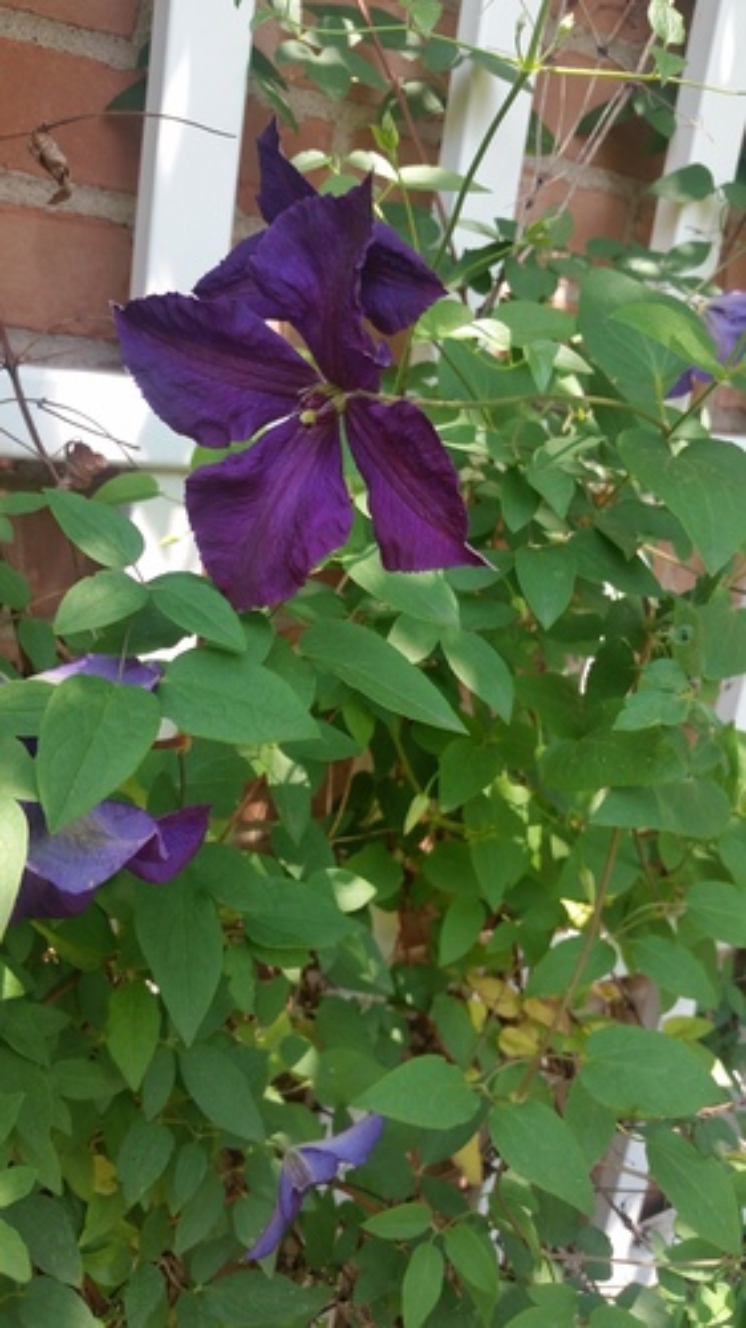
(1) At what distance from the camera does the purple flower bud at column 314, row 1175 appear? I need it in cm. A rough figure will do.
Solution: 74 cm
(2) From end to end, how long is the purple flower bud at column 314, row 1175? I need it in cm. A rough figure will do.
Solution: 6 cm
